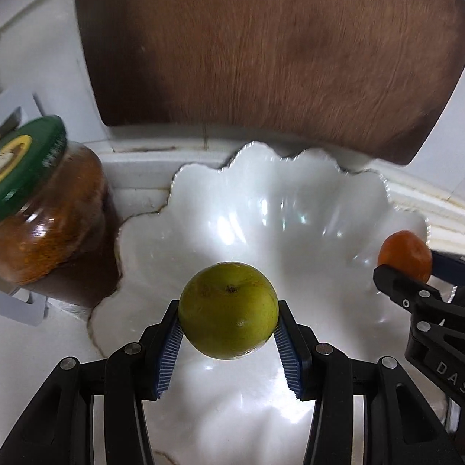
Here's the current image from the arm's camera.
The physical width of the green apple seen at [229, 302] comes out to 1.7 inches.
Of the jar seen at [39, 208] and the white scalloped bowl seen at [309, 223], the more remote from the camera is the white scalloped bowl.
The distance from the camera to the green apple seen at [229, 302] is 3.5 inches.
